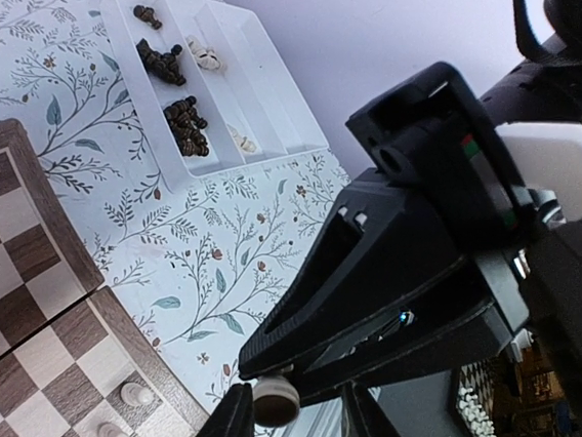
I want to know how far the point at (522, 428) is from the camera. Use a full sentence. From where the picture was taken, the point at (522, 428) is about 2348 millimetres away.
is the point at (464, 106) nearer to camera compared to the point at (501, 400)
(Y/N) Y
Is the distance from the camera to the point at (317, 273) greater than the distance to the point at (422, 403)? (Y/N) N
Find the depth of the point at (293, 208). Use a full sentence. The point at (293, 208) lies at roughly 441 millimetres from the camera.
